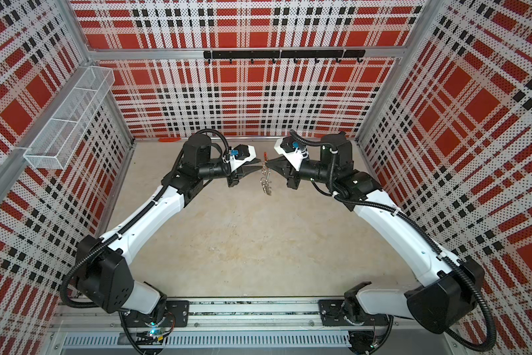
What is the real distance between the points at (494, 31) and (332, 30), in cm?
42.7
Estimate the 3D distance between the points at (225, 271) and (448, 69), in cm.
97.2
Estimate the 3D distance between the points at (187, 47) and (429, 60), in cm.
86.2
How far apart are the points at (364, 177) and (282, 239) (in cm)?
45.7
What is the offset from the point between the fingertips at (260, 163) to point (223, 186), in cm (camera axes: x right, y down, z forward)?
-10.8, 6.4, -1.1
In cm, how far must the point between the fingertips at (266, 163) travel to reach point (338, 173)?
20.9
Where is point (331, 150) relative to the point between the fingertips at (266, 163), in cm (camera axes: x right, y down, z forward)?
12.4, -3.0, -16.6
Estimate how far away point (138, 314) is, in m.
0.609
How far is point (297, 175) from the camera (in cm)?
63.9
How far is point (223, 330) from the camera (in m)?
0.727
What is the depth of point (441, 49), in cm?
78.9
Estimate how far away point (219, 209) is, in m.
0.991
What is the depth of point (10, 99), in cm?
62.1
